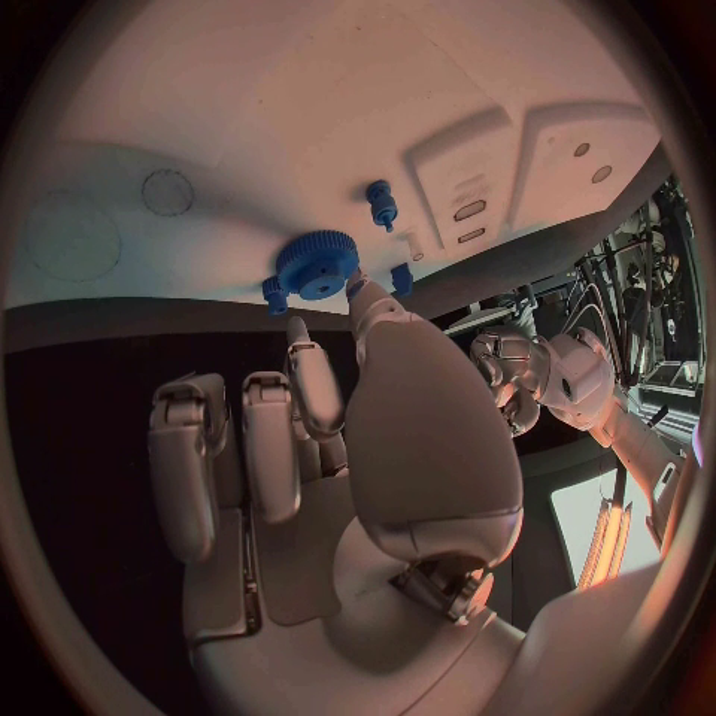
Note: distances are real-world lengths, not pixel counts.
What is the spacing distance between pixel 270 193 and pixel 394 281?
0.140 m

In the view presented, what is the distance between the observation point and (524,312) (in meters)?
1.060

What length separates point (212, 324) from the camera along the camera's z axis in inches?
7.82

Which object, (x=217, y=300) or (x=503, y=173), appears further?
(x=217, y=300)

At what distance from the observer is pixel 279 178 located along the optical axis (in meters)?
0.071

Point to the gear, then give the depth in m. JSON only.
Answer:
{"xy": [315, 264], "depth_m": 0.122}

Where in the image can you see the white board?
[225, 121]

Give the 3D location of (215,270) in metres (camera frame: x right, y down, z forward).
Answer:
(-0.091, -0.046, 0.111)

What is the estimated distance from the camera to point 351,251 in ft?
0.410

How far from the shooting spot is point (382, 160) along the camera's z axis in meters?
0.075

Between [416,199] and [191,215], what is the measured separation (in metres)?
0.122

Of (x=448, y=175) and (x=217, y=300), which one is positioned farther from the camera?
(x=217, y=300)

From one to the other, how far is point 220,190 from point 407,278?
165mm

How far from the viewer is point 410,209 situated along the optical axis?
0.113 meters

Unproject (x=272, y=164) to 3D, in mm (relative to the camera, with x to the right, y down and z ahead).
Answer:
(-32, -63, 63)

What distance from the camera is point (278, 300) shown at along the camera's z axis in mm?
148

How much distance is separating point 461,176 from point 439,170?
0.052 ft

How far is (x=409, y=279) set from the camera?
186 mm

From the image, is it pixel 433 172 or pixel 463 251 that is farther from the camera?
pixel 463 251
